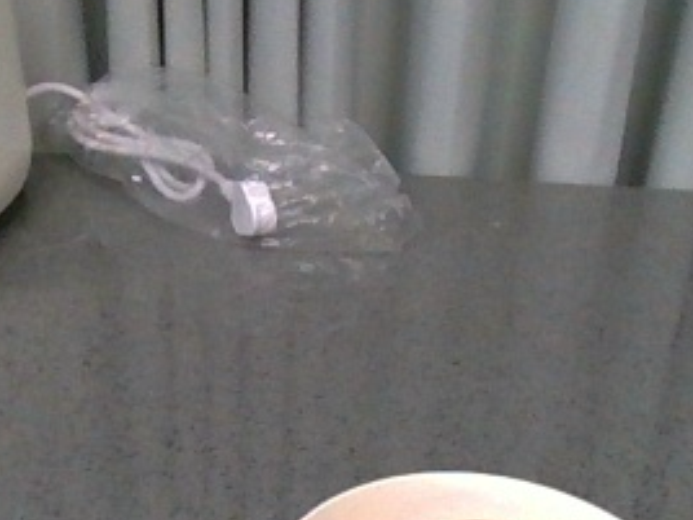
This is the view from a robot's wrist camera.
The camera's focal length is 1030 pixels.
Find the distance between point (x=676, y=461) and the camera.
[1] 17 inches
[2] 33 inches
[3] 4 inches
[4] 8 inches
[1]
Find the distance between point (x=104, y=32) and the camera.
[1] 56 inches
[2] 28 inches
[2]
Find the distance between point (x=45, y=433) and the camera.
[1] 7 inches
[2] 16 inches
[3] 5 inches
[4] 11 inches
[2]
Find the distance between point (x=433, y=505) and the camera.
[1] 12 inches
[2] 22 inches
[1]
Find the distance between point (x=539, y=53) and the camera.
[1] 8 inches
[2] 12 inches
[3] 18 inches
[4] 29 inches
[4]
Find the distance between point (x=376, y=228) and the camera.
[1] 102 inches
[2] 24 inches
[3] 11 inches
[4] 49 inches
[2]
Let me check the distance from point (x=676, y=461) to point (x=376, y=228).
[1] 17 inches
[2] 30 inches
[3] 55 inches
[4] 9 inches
[4]
